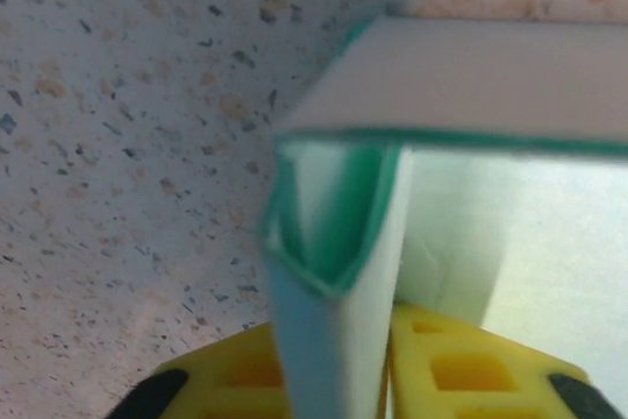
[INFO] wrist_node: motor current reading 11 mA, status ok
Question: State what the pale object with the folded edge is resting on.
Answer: On a speckled surface

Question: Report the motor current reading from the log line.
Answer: The motor current reading is 11 mA.

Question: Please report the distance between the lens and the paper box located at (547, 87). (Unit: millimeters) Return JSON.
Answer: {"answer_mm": 47}

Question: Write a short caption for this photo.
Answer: Gripper at a green-edged box

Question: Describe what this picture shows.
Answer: Yellow gripper fingers are at the folded edge of a pale, box-like object with green edges, which rests on a speckled surface.

